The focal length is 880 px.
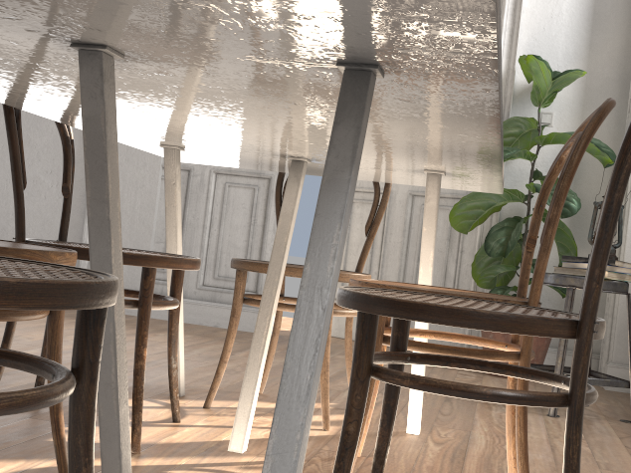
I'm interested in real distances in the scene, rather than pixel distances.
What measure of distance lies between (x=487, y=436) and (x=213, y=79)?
1.73 metres

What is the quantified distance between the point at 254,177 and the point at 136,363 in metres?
3.11

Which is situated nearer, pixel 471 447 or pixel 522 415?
pixel 522 415

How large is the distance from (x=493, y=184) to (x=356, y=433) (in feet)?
4.35

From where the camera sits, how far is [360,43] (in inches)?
40.1

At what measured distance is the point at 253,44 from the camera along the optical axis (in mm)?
1088

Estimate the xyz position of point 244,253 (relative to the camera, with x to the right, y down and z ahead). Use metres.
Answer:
(-0.41, 0.10, 5.09)

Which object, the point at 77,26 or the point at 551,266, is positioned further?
the point at 551,266

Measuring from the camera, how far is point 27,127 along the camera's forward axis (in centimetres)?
537

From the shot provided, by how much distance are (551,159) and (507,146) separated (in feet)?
0.93

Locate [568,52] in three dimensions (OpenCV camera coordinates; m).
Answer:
(1.35, -0.98, 4.71)

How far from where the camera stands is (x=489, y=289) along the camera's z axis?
4614 mm

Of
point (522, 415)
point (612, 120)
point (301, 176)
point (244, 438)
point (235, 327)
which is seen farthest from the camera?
point (612, 120)

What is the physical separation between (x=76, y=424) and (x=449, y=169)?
4.76ft

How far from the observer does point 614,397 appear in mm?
3988

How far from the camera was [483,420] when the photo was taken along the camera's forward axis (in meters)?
2.98

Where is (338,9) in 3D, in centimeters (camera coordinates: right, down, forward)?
(2, -23, 89)

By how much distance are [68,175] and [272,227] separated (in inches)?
106

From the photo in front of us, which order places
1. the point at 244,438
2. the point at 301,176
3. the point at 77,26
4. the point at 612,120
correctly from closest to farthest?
the point at 77,26
the point at 244,438
the point at 301,176
the point at 612,120

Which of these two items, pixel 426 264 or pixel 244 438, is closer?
pixel 244 438

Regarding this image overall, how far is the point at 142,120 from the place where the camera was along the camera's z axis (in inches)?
78.4

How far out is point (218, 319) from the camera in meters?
5.03

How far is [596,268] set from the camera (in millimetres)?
1256
